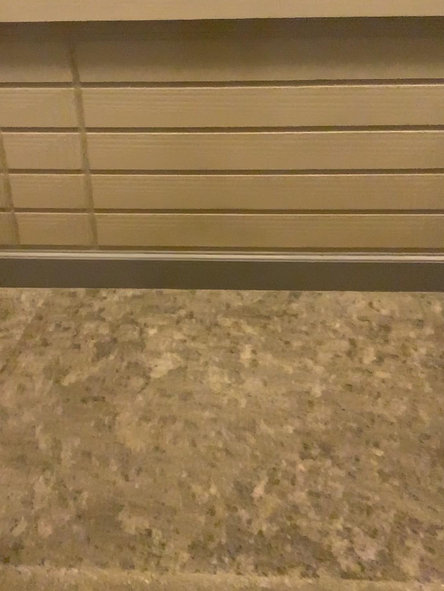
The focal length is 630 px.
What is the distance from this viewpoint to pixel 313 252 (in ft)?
15.9

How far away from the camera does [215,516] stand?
2.96 meters

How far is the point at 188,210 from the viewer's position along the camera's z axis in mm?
4708

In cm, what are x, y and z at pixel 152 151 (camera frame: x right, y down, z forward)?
(-49, -103, 450)

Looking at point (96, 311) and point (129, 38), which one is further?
point (96, 311)

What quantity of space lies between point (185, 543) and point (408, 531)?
3.29 ft

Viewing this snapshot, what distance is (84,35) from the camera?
412cm

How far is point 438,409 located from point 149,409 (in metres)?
1.66

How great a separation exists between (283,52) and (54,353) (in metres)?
2.49

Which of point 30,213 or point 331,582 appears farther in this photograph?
point 30,213

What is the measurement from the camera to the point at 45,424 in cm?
353

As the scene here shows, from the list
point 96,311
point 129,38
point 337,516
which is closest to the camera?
point 337,516

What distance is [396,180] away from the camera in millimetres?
4547

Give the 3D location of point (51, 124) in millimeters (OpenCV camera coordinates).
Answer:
(-1199, -1208, 4406)

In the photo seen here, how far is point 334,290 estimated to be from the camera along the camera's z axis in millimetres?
4905

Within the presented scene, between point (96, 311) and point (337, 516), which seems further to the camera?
point (96, 311)

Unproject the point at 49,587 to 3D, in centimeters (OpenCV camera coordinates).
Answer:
(-67, 114, 245)

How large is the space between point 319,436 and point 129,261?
7.09ft

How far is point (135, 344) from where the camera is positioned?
4.27 meters

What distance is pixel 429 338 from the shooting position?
4347 millimetres

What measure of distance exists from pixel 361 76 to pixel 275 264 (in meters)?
1.48

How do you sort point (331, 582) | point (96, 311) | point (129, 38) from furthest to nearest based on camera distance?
point (96, 311), point (129, 38), point (331, 582)

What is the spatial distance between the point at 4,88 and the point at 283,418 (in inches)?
114
